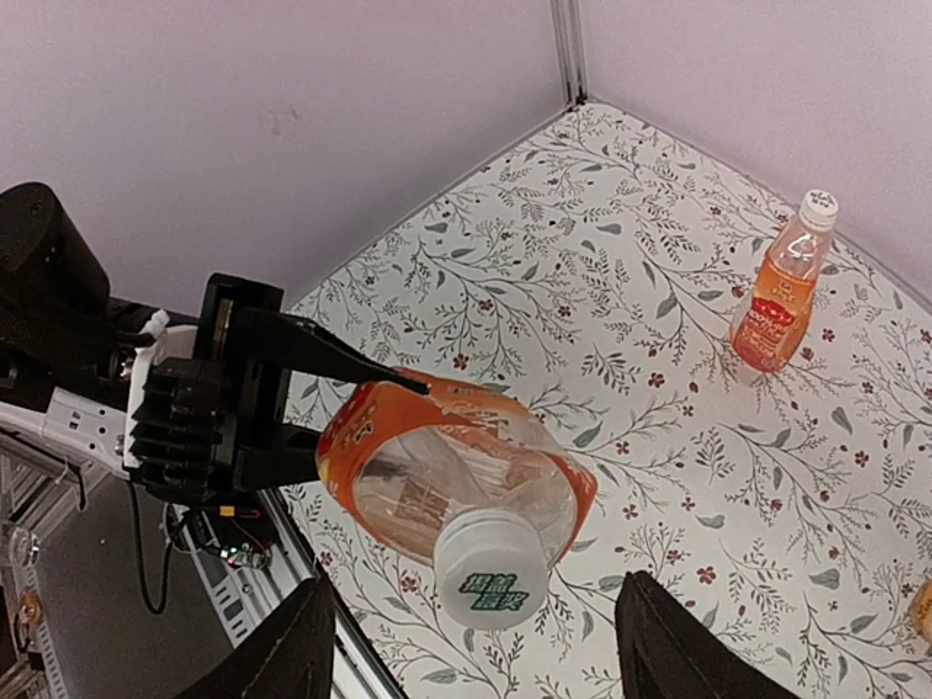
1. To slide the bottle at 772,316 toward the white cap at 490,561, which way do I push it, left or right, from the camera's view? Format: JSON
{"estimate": "left"}
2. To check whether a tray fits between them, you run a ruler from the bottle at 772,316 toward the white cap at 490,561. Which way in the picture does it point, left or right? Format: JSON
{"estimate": "left"}
